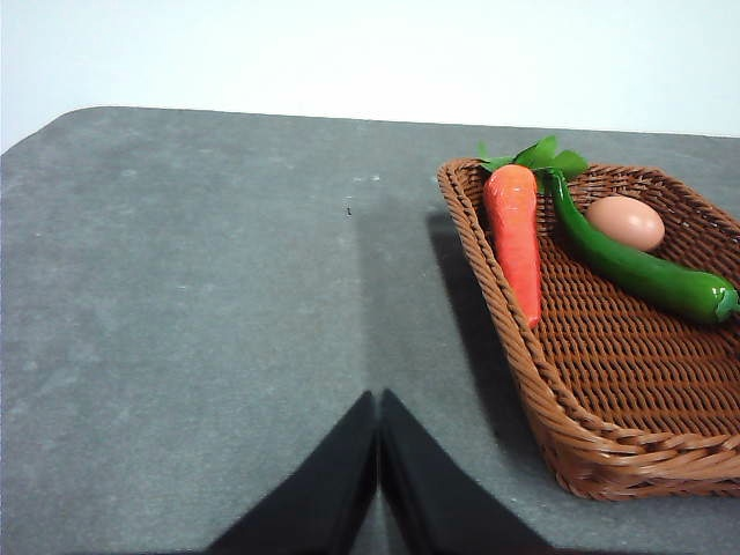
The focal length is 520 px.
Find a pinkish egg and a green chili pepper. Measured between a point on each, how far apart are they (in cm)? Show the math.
Pinkish egg: at (624, 223), depth ≈ 39.4 cm
Green chili pepper: at (630, 265), depth ≈ 36.1 cm
Difference in the image plane ≈ 3.4 cm
Depth difference = 39.4 - 36.1 = 3.3 cm
Total distance = sqrt(difference in the image plane^2 + depth difference^2) = sqrt(3.4^2 + 3.3^2) = 4.7 cm
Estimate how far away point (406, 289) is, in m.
0.381
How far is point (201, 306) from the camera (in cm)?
34.8
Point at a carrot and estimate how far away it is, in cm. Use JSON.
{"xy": [513, 238], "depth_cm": 35.1}
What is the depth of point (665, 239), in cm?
40.9
